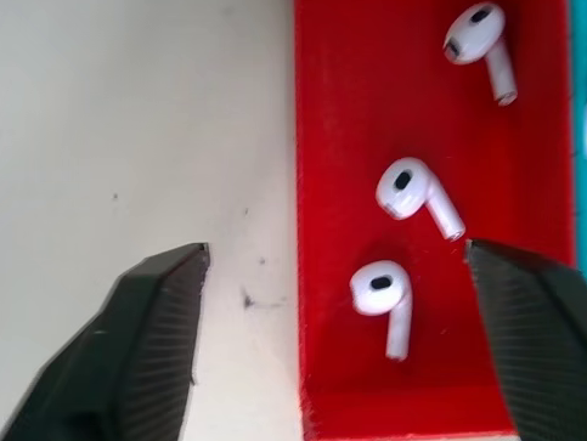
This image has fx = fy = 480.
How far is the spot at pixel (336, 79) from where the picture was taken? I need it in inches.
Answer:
7.1 in.
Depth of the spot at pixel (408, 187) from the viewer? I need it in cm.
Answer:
16.5 cm.
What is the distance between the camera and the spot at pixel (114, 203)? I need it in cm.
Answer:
18.1 cm.
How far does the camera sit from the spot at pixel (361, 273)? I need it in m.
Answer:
0.172 m.
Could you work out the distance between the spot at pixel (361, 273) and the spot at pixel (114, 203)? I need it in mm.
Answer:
95 mm.
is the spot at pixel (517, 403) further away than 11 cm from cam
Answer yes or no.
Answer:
No.
